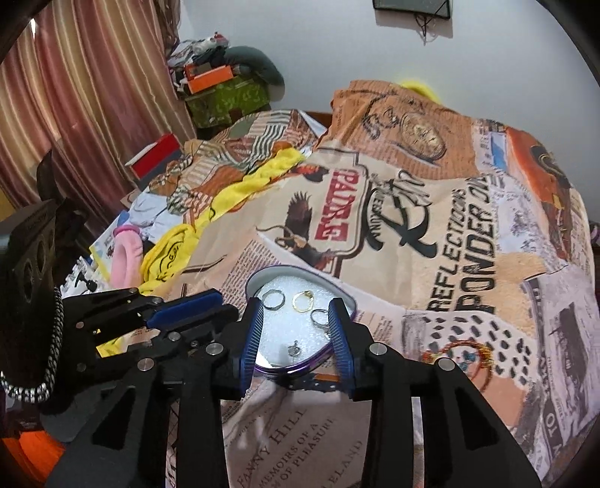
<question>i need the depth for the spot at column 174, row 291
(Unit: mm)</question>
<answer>295 millimetres</answer>
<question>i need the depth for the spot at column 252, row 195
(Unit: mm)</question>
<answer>339 millimetres</answer>
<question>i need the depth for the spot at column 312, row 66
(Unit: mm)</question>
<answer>1157 millimetres</answer>
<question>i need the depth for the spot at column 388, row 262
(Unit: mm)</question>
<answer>234 millimetres</answer>
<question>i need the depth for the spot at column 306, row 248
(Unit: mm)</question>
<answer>268 millimetres</answer>
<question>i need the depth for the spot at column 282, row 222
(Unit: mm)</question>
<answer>278 millimetres</answer>
